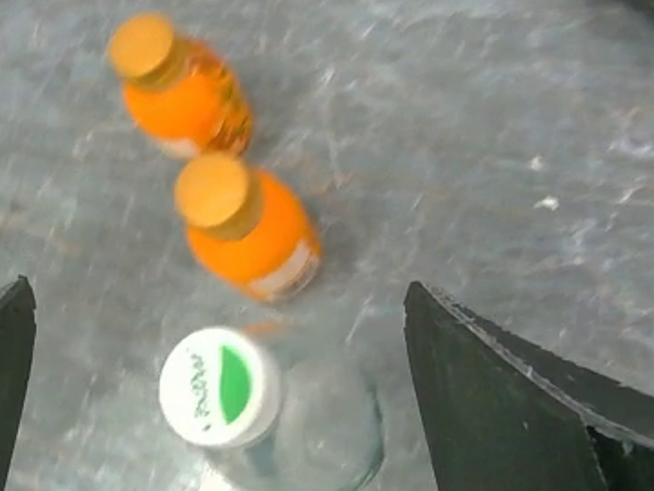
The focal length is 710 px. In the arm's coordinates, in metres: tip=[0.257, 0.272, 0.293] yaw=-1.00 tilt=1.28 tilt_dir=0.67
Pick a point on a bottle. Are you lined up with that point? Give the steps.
Bottle: pixel (186, 100)
Where the gripper would land if it went straight down: (381, 423)
Gap right in the image: about -0.085 m
Gap up in the image: about 0.172 m
Image right, in the arm's axes = (cos(yaw), sin(yaw)) = (cos(-1.00), sin(-1.00)) = (0.540, -0.841)
Image up, in the arm's axes = (-sin(yaw), cos(yaw)) = (0.841, 0.540)
Move = gap right * image right + gap up * image up = -0.085 * (0.540, -0.841) + 0.172 * (0.841, 0.540) = (0.099, 0.164) m
Goal = tip + move = (0.257, 0.272) + (0.099, 0.164) = (0.356, 0.436) m
Length of the move = sqrt(0.099^2 + 0.164^2) = 0.192 m
Lined up (within 0.02 m)? 0.192 >= 0.02, so no
